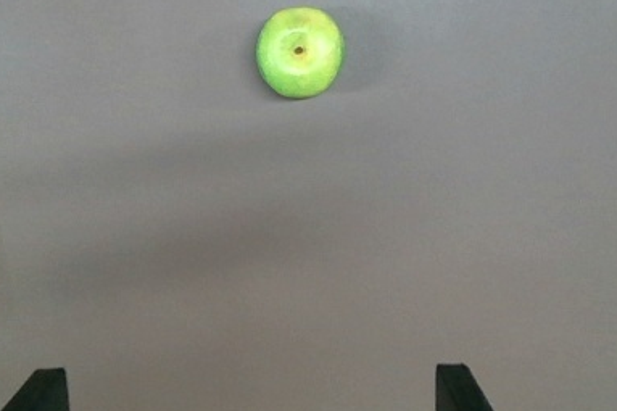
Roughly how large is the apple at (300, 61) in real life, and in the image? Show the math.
True size: about 7.8 cm
Edges: (300, 7), (300, 97)
Apparent size = 97 - 7 = 90 px
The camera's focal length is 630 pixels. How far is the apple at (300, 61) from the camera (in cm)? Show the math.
Distance = focal length * true size / apparent size = 630 * 7.8 / 90 = 54.6 cm
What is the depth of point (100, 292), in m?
0.653
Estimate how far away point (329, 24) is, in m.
0.539
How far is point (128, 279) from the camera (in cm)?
64.9
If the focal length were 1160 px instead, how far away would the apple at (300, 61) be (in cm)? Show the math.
Distance = focal length * true size / apparent size = 1160 * 7.8 / 90 = 100.5 cm
